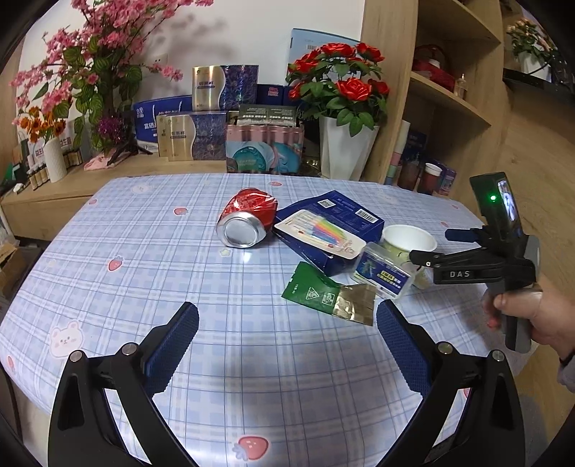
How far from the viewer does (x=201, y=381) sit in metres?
0.16

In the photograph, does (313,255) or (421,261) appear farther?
(313,255)

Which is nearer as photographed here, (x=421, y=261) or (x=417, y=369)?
(x=417, y=369)

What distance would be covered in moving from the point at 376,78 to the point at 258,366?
747mm

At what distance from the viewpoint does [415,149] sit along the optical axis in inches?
31.15

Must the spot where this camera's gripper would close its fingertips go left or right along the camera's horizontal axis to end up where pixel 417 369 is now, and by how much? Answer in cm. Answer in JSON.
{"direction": "right", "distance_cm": 5.0}

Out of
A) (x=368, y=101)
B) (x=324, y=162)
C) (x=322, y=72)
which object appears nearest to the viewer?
(x=322, y=72)

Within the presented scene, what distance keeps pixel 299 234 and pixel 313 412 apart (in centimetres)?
20.4

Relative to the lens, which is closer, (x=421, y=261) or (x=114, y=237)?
(x=421, y=261)

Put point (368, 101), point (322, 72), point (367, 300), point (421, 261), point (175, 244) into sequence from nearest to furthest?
point (421, 261) < point (367, 300) < point (175, 244) < point (322, 72) < point (368, 101)

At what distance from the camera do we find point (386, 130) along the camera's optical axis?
1.709 ft

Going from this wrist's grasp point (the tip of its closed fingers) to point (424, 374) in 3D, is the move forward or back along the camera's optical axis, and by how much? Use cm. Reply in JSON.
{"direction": "back", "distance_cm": 7.4}

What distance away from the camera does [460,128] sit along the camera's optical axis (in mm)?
594

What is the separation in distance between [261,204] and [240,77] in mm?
517

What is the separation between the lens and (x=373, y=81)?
46.2cm

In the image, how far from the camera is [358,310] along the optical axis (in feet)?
0.78

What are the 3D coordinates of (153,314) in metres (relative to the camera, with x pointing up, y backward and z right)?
(-0.086, -0.209, -0.151)

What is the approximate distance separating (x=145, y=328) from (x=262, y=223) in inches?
7.79

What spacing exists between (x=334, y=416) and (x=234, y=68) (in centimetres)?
81.2

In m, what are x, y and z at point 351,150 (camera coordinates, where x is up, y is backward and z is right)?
(0.240, -0.549, 0.178)

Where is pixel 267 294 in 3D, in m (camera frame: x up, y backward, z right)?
(-0.066, -0.258, -0.022)

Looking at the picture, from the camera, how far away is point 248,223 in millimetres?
281

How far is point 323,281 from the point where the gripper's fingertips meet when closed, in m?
0.14

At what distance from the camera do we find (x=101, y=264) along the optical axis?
0.807 ft

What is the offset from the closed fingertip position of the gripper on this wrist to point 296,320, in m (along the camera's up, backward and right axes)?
(-0.056, -0.103, 0.012)

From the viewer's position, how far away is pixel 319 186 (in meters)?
0.52

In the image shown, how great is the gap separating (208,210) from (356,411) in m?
0.38
